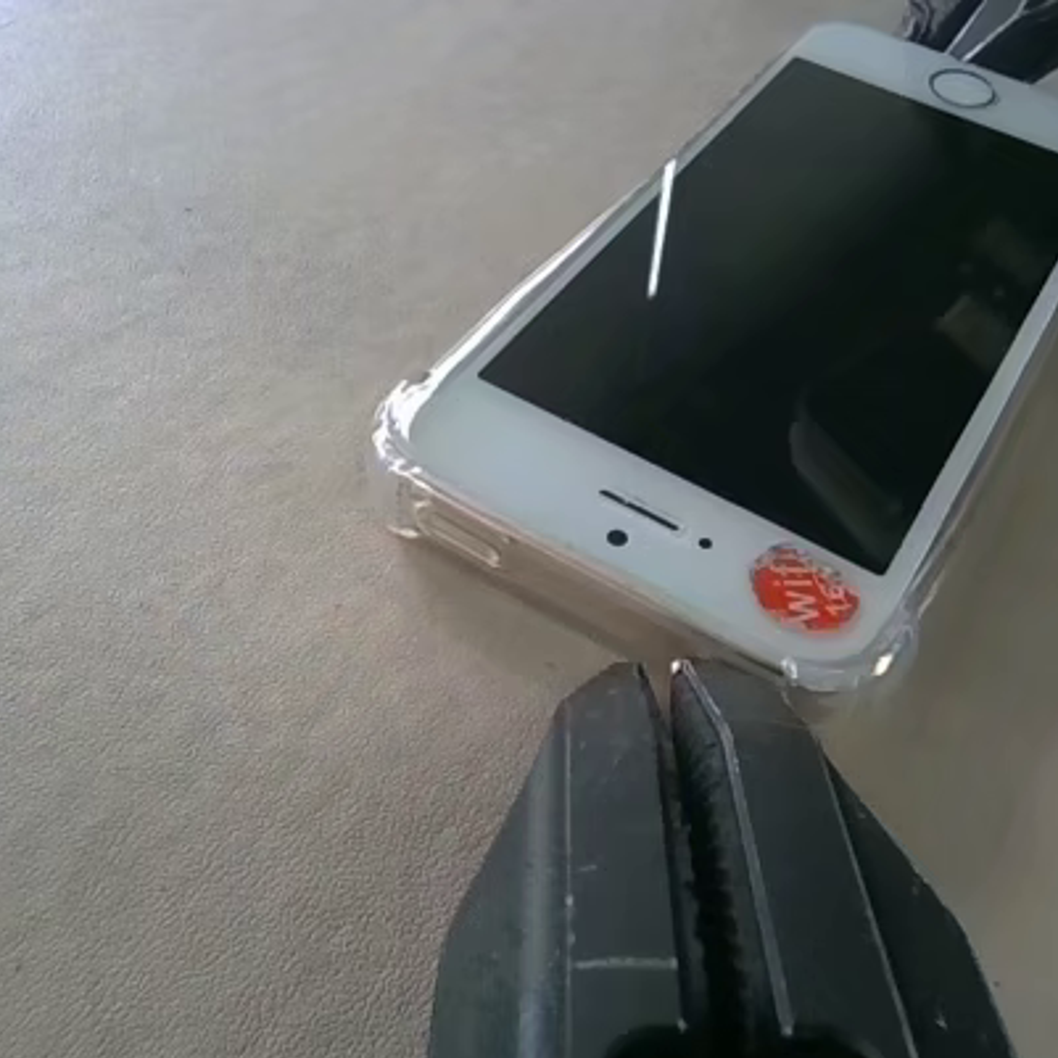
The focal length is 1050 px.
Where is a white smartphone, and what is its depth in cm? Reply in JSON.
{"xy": [755, 476], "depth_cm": 11.5}
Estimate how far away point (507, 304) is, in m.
0.12
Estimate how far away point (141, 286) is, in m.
0.14
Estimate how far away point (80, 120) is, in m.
0.16
